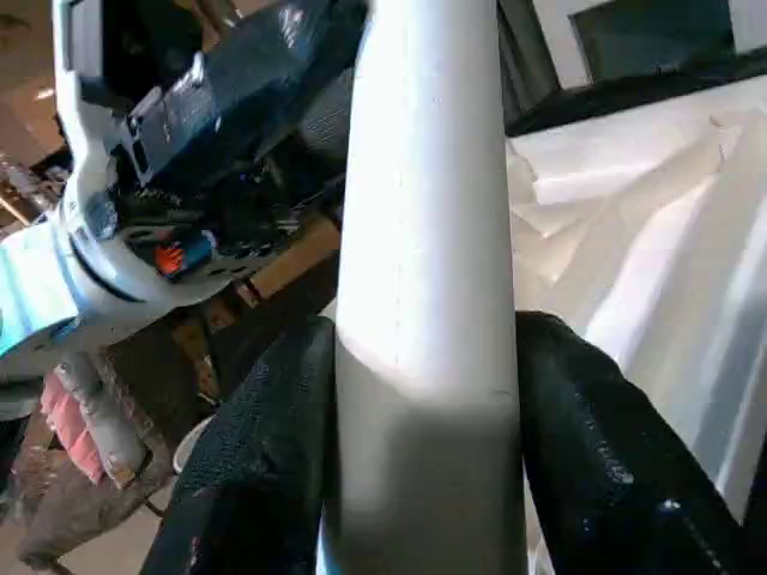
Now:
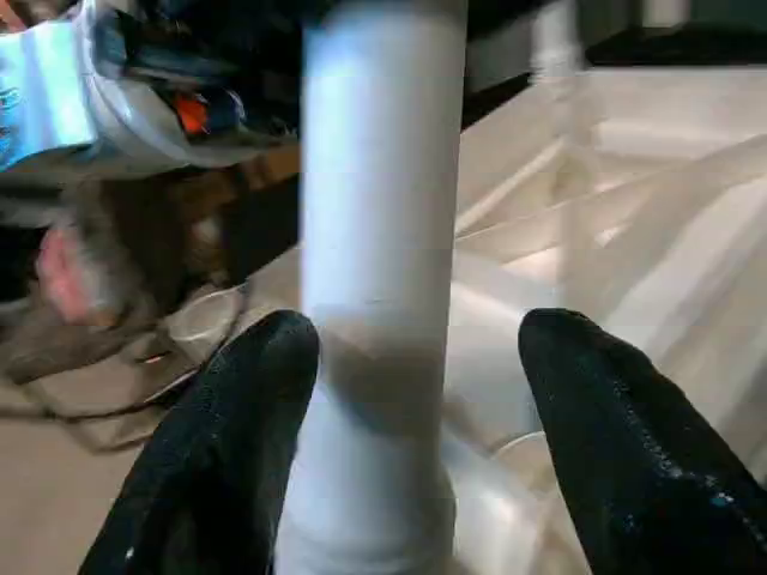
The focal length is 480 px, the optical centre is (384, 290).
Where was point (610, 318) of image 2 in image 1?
hidden
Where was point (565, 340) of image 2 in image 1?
on the gripper
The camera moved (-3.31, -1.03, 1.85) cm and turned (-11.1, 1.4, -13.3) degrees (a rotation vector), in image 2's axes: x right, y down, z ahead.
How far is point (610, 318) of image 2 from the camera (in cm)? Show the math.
Same point in image 1: hidden, so can't triangulate
Depth ≈ 31.2 cm
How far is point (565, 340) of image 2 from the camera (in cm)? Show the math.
Same point in image 1: it moves with the camera, so can't triangulate
Depth ≈ 8.7 cm
